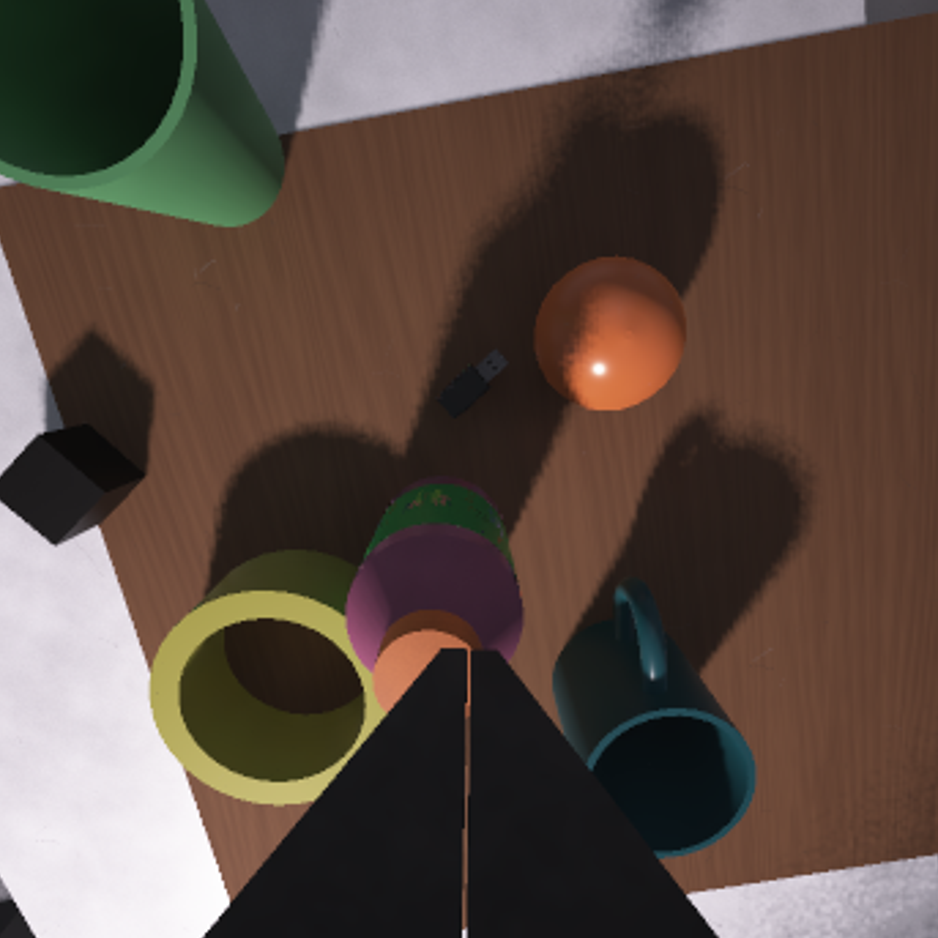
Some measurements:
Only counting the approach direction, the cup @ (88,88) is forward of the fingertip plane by 0.079 m.
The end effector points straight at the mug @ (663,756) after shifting 0.090 m right and 0.108 m down.
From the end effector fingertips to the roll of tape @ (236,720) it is 0.180 m.
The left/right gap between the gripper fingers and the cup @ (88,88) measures 0.122 m left.
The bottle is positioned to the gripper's left.
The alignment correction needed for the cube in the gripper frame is 0.159 m left and 0.027 m up.
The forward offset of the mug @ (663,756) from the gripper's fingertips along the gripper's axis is 0.113 m.
